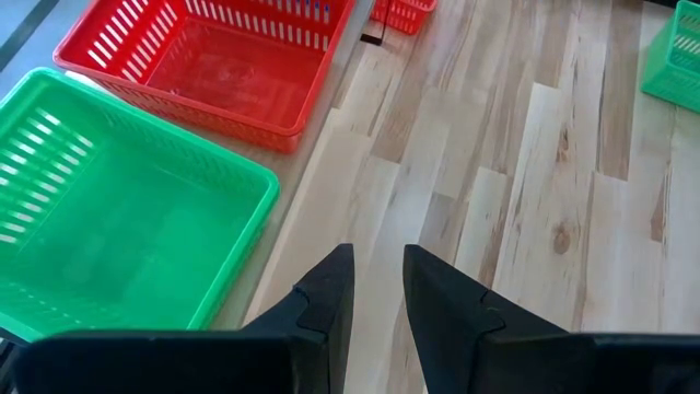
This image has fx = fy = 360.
### Bucketing x into two bins where bin 0 is the left half, which does the part of the green basket at (120, 208) fall in, column 1 or column 0?
column 0

### If you covered the half of the photo that doesn't show the part of the green basket at (120, 208), which half would stay visible, left or right?
left

